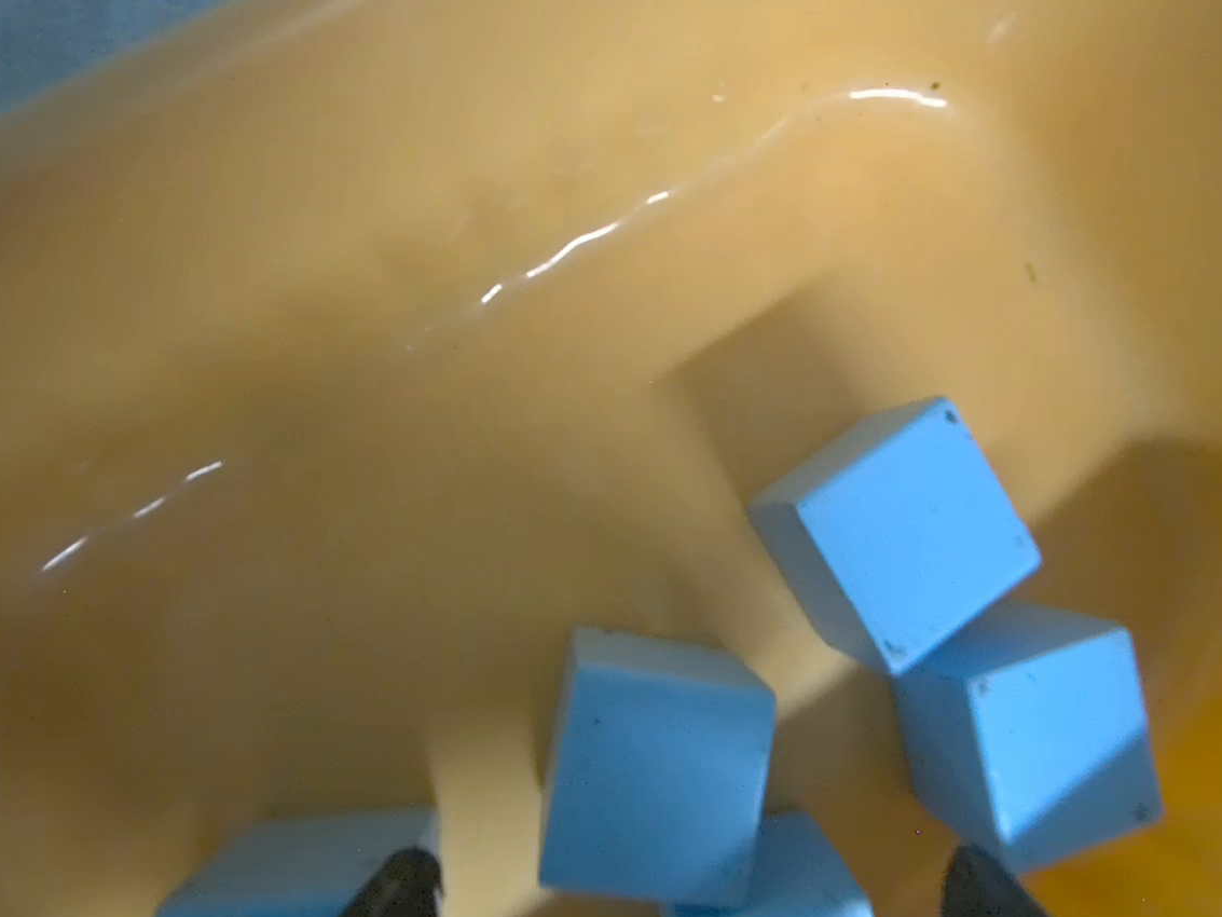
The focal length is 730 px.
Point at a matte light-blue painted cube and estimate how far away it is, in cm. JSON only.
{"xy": [661, 748], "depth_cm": 10.6}
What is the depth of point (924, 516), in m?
0.113
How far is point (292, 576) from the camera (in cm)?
12.5
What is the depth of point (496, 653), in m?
0.130
